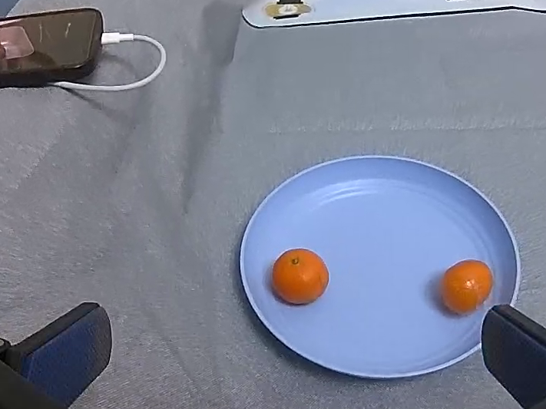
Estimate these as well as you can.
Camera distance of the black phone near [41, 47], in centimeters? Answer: About 35.6 cm
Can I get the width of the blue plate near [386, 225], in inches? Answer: About 7.9 in
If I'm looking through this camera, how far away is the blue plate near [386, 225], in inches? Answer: About 17.5 in
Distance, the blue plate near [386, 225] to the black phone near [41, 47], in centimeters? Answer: About 28.9 cm
